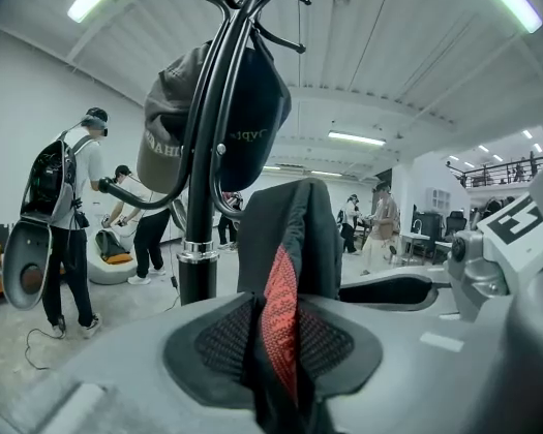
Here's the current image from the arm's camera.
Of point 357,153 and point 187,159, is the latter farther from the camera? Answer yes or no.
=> no
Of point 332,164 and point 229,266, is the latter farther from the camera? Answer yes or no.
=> no
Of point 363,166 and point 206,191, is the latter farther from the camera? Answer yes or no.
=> no
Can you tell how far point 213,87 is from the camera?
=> 0.16 m
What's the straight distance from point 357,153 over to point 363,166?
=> 0.48 m
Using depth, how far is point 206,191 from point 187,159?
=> 0.05 m
